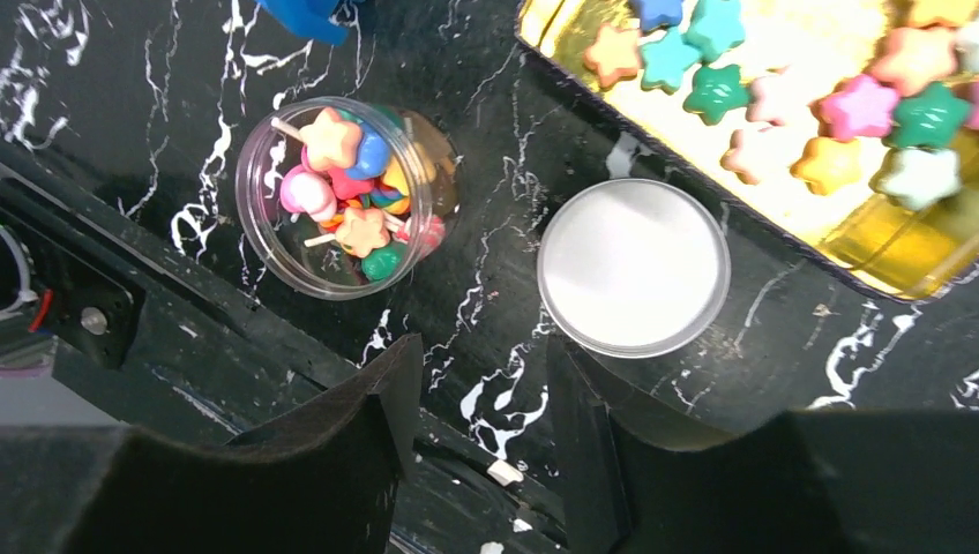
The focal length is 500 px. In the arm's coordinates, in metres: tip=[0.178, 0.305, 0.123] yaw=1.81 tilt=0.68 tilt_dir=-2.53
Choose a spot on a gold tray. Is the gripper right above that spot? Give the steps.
Gold tray: at (902, 251)
Going straight down, the gripper lands at: (540, 273)
Gap right in the image ≈ 0.144 m
Gap up in the image ≈ 0.018 m
Image right, in the arm's axes = (cos(yaw), sin(yaw)) = (cos(1.81), sin(1.81)) = (-0.237, 0.972)
Image up, in the arm's axes = (-sin(yaw), cos(yaw)) = (-0.972, -0.237)
Move = gap right × image right + gap up × image up = 0.144 × (-0.237, 0.972) + 0.018 × (-0.972, -0.237) = (-0.052, 0.136) m
Goal = tip + move = (0.178, 0.305) + (-0.052, 0.136) = (0.126, 0.441) m
Distance to move = √((-0.052)² + 0.136²) = 0.146 m
Lined up (within 0.02 m)? 0.146 ≥ 0.02, so no
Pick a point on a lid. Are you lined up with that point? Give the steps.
Lid: at (634, 260)
Going straight down, the gripper lands at: (540, 273)
Gap right in the image ≈ 0.043 m
Gap up in the image ≈ 0.007 m
Image right, in the arm's axes = (cos(yaw), sin(yaw)) = (cos(1.81), sin(1.81)) = (-0.237, 0.972)
Image up, in the arm's axes = (-sin(yaw), cos(yaw)) = (-0.972, -0.237)
Move = gap right × image right + gap up × image up = 0.043 × (-0.237, 0.972) + 0.007 × (-0.972, -0.237) = (-0.017, 0.040) m
Goal = tip + move = (0.178, 0.305) + (-0.017, 0.040) = (0.161, 0.345) m
Distance to move = √((-0.017)² + 0.040²) = 0.043 m
Lined up (within 0.02 m)? 0.043 ≥ 0.02, so no
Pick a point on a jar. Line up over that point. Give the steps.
Jar: at (321, 270)
Going straight down, the gripper lands at: (540, 273)
Gap right in the image ≈ -0.098 m
Gap up in the image ≈ 0.002 m
Image right, in the arm's axes = (cos(yaw), sin(yaw)) = (cos(1.81), sin(1.81)) = (-0.237, 0.972)
Image up, in the arm's axes = (-sin(yaw), cos(yaw)) = (-0.972, -0.237)
Move = gap right × image right + gap up × image up = -0.098 × (-0.237, 0.972) + 0.002 × (-0.972, -0.237) = (0.021, -0.096) m
Goal = tip + move = (0.178, 0.305) + (0.021, -0.096) = (0.199, 0.209) m
Distance to move = √(0.021² + (-0.096)²) = 0.098 m
Lined up before the move (within 0.02 m)? 0.098 ≥ 0.02, so no
